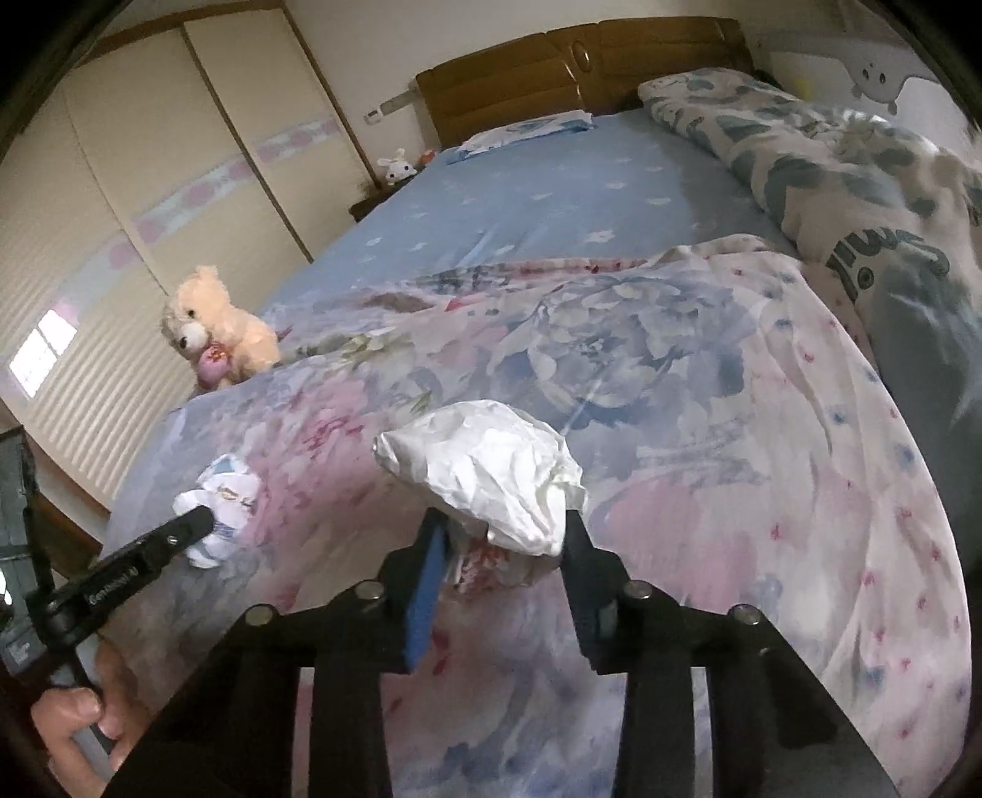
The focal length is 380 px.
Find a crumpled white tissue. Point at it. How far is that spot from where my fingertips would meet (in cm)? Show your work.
Where the fingertips would meet: pixel (502, 525), depth ≈ 12.9 cm
Crumpled white tissue: pixel (485, 474), depth ≈ 9.9 cm
Forward = object depth − fingertip depth = 9.9 − 12.9 = -3.0 cm
Right of the fingertips ≈ -0.5 cm
Down from the fingertips ≈ -2.3 cm
Total distance = √(forward² + right² + down²) = √((-3.0)² + (-0.5)² + (-2.3)²) = 3.8 cm
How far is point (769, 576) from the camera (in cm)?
9.2
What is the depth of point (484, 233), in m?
0.60
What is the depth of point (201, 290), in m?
0.37
